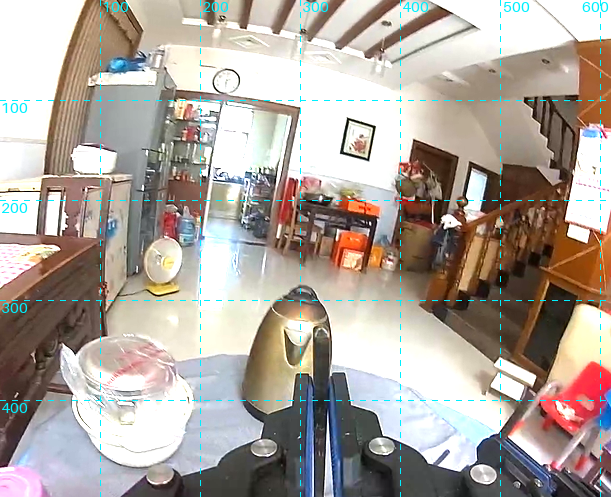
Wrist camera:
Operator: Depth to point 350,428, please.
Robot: Estimated at 0.08 m.
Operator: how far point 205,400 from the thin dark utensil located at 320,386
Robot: Looks like 0.52 m.
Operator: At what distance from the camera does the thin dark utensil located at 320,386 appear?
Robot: Close to 0.11 m.
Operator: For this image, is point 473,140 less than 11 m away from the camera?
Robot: Yes
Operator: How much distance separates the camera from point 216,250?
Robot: Roughly 3.96 m from the viewpoint.
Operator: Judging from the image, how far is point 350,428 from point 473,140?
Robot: Looks like 5.95 m.
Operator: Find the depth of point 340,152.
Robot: 4.68 m, roughly.
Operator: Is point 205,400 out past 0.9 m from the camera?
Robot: No
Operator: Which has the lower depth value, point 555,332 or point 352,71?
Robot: Point 555,332 is the nearer one.
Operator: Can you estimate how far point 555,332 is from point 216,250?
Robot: About 3.64 m, straight-line.
